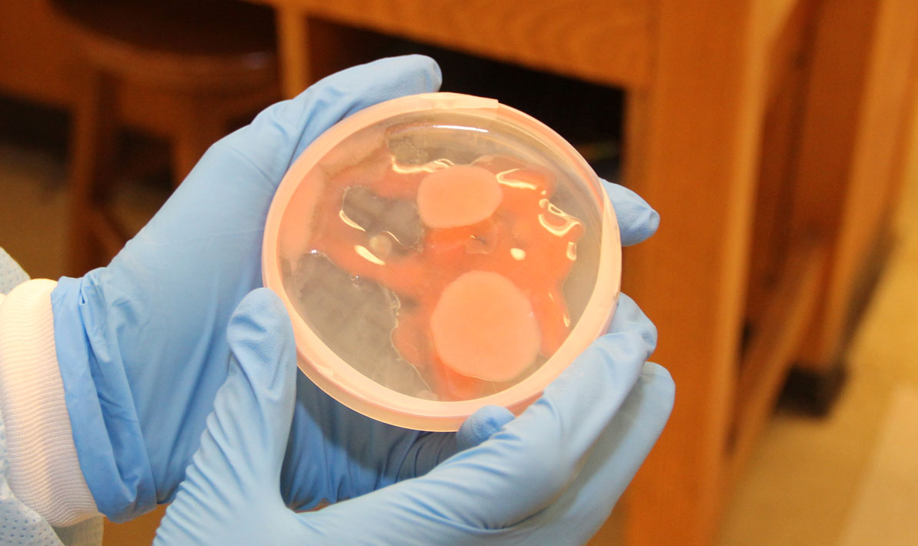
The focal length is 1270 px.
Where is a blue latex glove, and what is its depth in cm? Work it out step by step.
Position in the image: (189, 309)
Edge pixels: (88, 484), (437, 70)
Span in pixels = √((437 - 88)² + (484 - 70)²) = 541 px
True span ≈ 16.0 cm
Distance = focal length · true span / span in pixels = 1270 · 16.0 / 541 = 37.6 cm
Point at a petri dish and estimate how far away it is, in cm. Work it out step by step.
Position in the image: (441, 258)
Edge pixels: (265, 275), (619, 245)
Span in pixels = √((619 - 265)² + (275 - 245)²) = 355 px
True span ≈ 9.9 cm
Distance = focal length · true span / span in pixels = 1270 · 9.9 / 355 = 35.4 cm
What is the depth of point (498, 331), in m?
0.341
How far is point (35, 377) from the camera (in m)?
0.347
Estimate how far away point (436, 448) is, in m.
0.369
